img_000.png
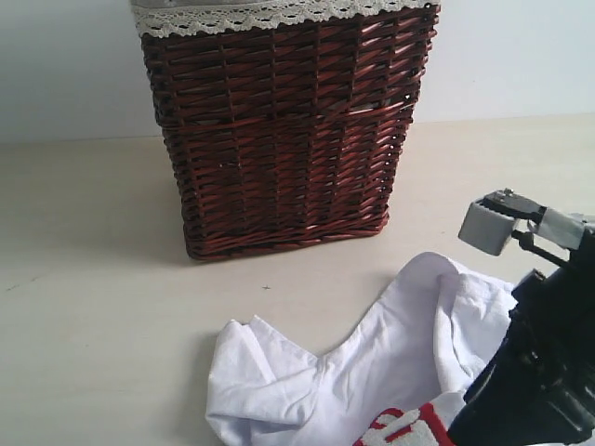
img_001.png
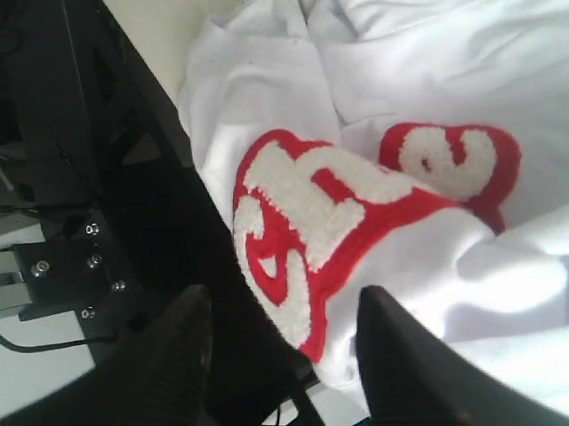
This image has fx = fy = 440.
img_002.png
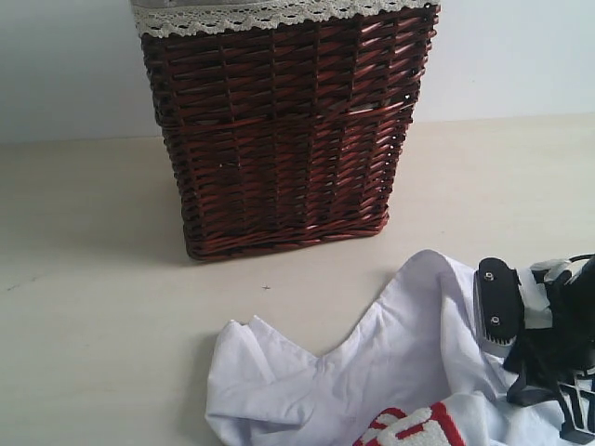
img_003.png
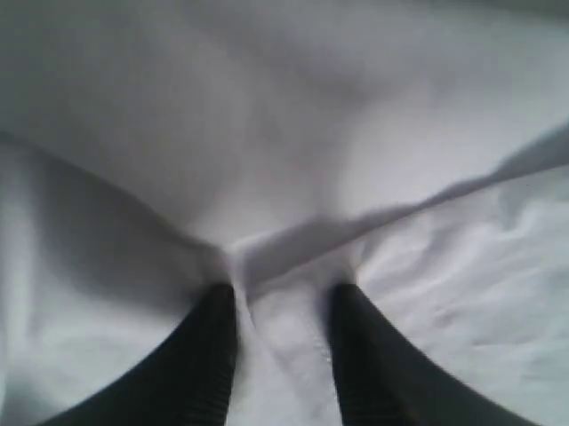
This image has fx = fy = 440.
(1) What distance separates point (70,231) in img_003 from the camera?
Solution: 0.109 m
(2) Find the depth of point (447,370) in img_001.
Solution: 0.077 m
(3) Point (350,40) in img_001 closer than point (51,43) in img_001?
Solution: Yep
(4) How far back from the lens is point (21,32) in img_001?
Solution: 0.421 m
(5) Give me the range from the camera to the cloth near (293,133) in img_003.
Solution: 0.107 m
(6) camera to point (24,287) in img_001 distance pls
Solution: 0.293 m
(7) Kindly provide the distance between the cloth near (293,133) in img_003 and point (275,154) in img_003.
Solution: 0.007 m
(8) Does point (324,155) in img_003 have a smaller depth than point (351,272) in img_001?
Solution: Yep
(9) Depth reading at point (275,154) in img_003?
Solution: 0.108 m
